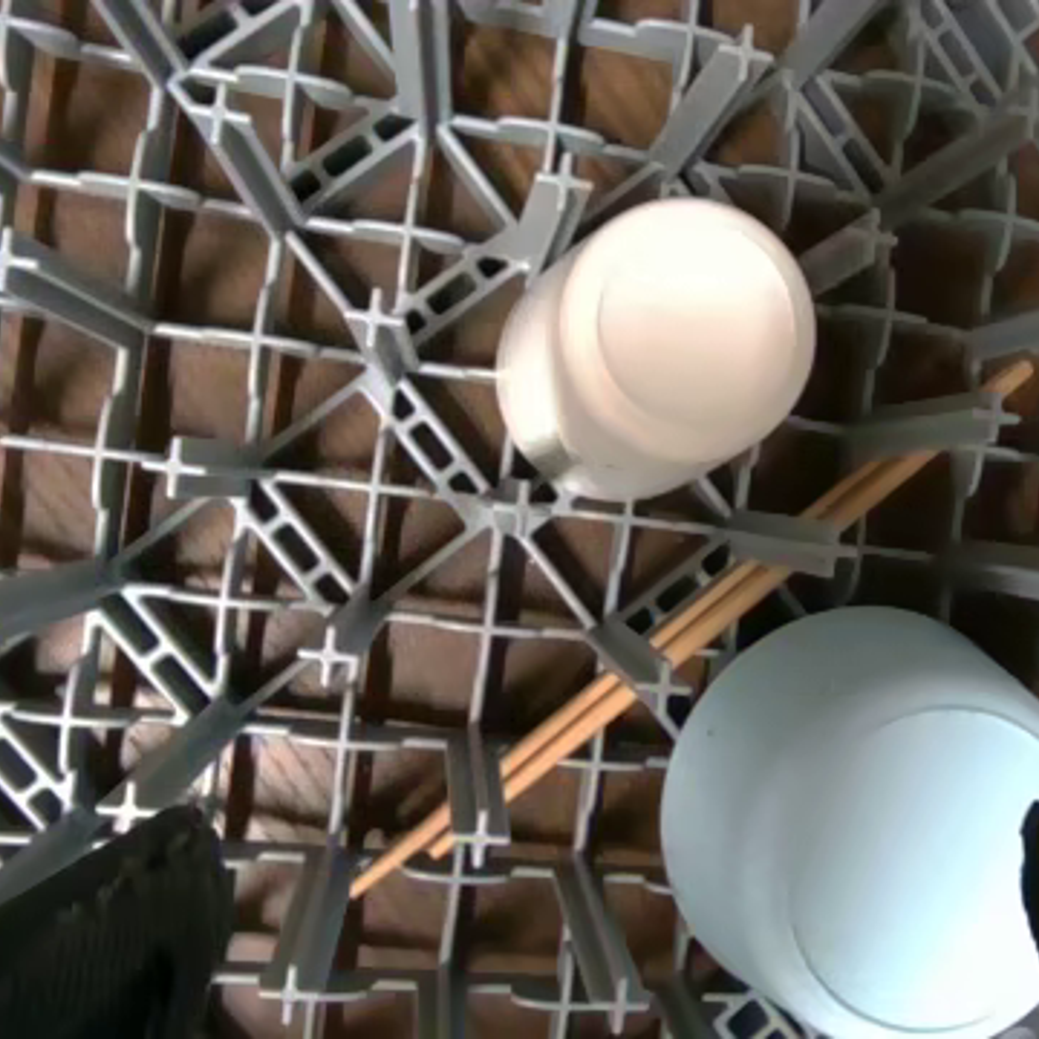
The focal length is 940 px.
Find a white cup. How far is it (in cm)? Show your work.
Position in the image: (656, 342)
Edges: (583, 243), (727, 459)
Size in pixels = sqrt((727 - 583)^2 + (459 - 243)^2) = 260 px
Real size: about 5.6 cm
Distance from the camera = focal length * real size / size in pixels = 940 * 5.6 / 260 = 20.2 cm
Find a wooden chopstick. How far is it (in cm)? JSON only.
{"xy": [748, 581], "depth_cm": 29.1}
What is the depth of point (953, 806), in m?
0.225
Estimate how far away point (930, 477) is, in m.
0.314
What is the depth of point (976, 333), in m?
0.305
